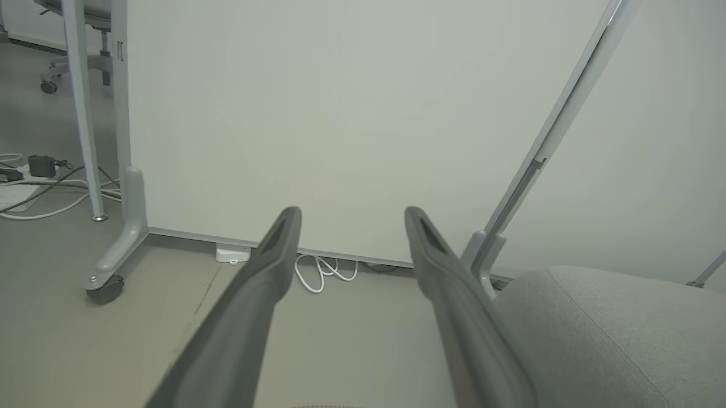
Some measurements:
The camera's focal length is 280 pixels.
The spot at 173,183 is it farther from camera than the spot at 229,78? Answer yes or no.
yes
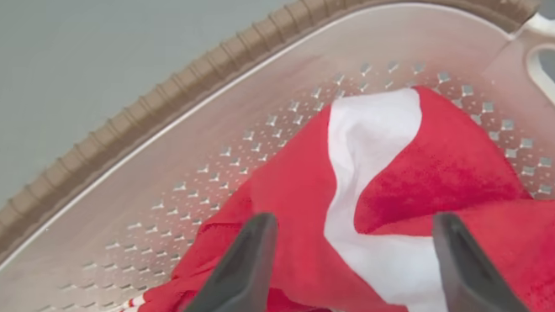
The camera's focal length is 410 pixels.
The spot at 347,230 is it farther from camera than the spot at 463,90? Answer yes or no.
no
